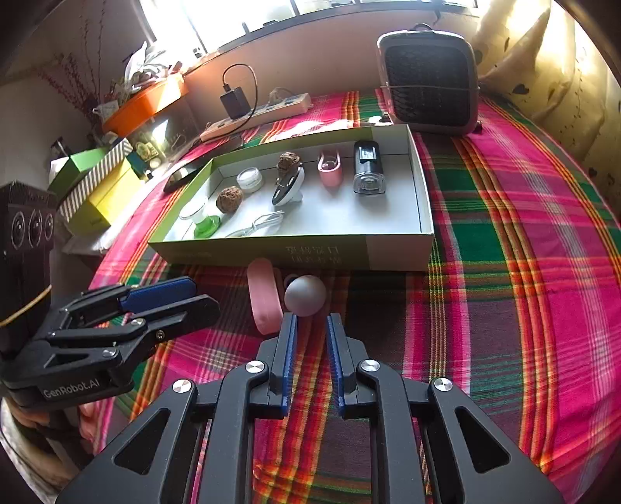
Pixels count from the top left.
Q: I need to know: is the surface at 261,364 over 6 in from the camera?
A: no
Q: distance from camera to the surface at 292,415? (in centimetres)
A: 11.2 cm
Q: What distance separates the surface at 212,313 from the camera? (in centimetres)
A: 12.7 cm
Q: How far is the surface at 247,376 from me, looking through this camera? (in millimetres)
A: 73 mm
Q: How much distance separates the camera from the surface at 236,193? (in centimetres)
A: 22.8 cm
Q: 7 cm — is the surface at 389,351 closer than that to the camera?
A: no
